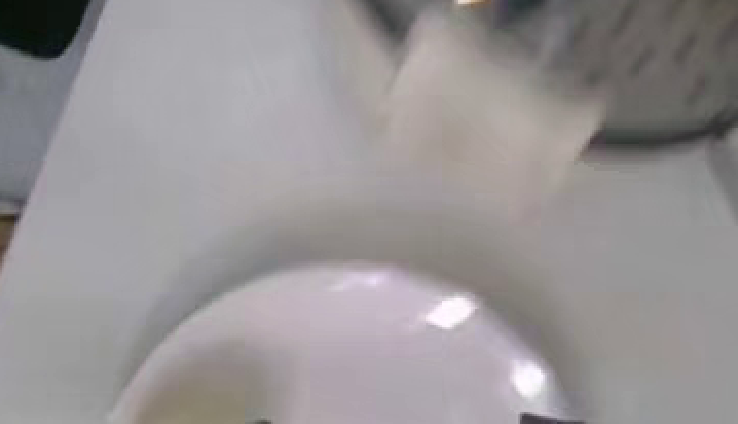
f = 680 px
> Can you see whether the spot at 477,241 or the steamer located at 623,40 is farther from the camera?
The spot at 477,241
> What's the camera depth reading for the spot at 188,264? Round it.
About 44 cm
> Next: the spot at 644,52 or the spot at 175,260, which is closer to the camera?
The spot at 644,52
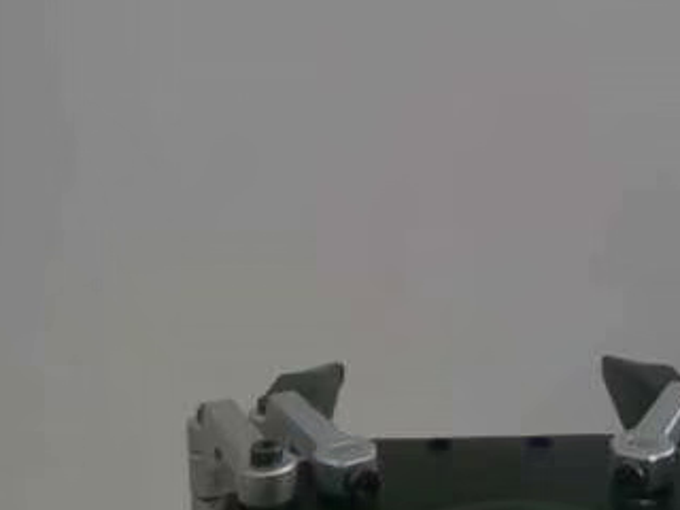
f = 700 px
> What's the camera depth reading for the spot at 103,181? Round it.
About 60 cm
